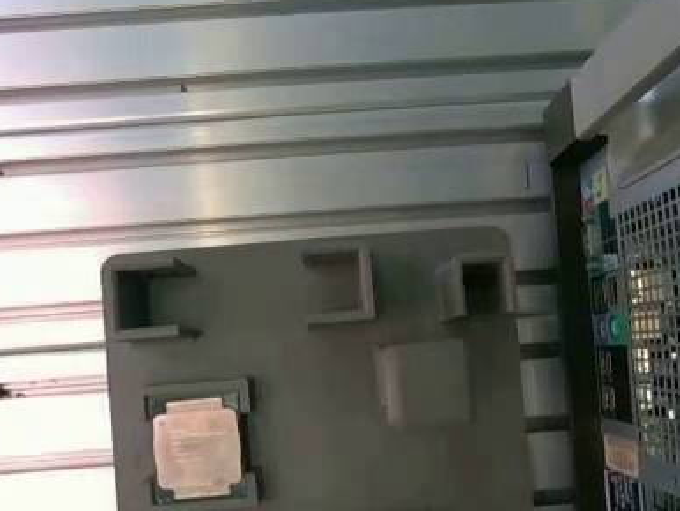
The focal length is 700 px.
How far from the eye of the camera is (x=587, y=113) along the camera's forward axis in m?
0.318

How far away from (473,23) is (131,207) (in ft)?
0.700

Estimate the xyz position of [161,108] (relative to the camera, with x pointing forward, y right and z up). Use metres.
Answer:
(0.391, -0.098, 0.080)

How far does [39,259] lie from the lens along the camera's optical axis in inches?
14.88

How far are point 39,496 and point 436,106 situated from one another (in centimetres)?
30.0

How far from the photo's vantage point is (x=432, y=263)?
374 mm

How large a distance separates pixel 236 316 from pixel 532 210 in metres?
0.171

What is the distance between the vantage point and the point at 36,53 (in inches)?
15.54

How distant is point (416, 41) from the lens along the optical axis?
0.398m

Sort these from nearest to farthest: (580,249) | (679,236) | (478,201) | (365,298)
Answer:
(679,236), (365,298), (580,249), (478,201)

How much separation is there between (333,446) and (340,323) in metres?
0.070

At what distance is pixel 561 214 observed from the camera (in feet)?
1.202

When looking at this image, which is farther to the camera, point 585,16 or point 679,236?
point 585,16

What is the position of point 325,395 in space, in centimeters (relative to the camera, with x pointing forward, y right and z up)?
(36.3, -0.8, -7.4)

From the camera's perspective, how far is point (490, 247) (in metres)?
0.376

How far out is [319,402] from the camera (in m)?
0.362

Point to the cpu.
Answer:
(196,446)

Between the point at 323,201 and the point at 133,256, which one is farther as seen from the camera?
the point at 323,201
